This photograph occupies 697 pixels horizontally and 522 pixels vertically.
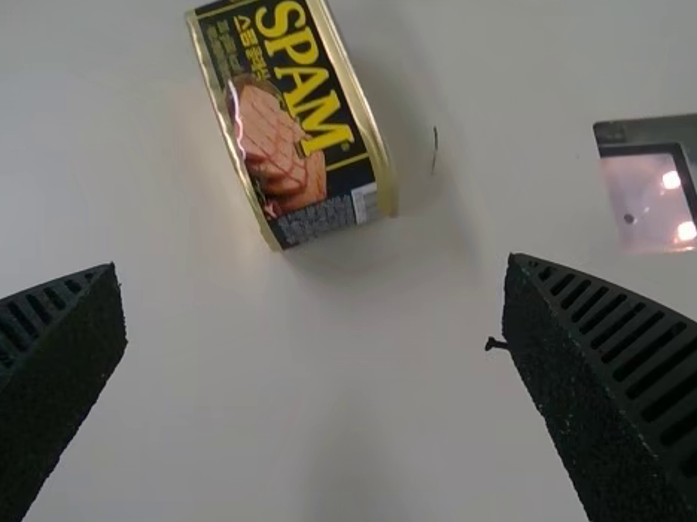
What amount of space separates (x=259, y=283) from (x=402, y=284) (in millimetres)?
58

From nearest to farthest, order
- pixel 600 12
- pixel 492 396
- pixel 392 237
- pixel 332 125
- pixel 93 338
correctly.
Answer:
pixel 93 338 → pixel 332 125 → pixel 492 396 → pixel 392 237 → pixel 600 12

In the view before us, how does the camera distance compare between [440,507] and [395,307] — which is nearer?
[440,507]

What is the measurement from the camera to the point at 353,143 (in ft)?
0.644

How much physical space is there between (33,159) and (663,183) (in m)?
0.274

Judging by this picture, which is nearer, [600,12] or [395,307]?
[395,307]

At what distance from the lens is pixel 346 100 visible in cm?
20.0

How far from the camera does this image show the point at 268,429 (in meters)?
0.218

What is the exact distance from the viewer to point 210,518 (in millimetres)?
209

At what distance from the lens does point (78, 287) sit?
0.107 m

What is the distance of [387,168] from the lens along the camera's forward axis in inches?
7.92

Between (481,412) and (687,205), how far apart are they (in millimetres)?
125

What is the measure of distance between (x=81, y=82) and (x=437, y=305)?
0.193 m

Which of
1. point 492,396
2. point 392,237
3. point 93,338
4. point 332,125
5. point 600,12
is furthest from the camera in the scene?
point 600,12

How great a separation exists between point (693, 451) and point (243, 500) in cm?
17.6

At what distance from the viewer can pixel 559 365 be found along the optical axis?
96 millimetres

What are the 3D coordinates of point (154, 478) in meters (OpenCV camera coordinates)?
(-0.072, 0.080, 0.214)

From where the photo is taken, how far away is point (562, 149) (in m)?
0.252

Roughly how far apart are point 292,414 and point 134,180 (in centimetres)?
12.2

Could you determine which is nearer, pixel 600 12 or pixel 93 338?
pixel 93 338

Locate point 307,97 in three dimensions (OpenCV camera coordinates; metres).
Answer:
(-0.014, -0.056, 0.202)

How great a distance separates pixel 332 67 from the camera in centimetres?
20.5

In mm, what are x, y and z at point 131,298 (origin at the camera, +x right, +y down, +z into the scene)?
(-88, 15, 237)
